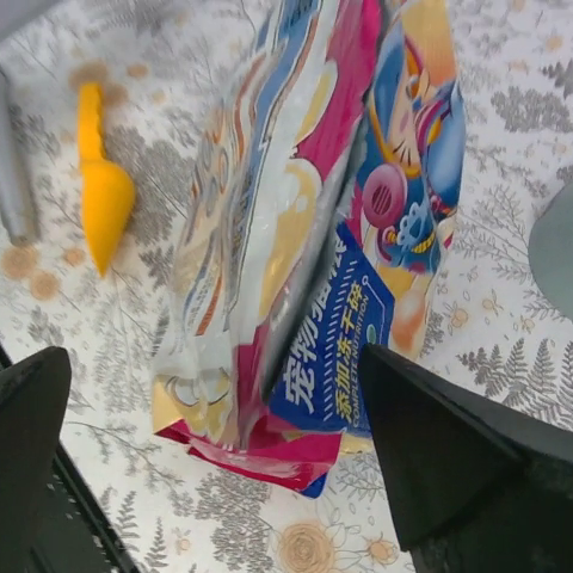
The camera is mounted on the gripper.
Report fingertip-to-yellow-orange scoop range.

33.5cm

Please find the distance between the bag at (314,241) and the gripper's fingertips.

5.6cm

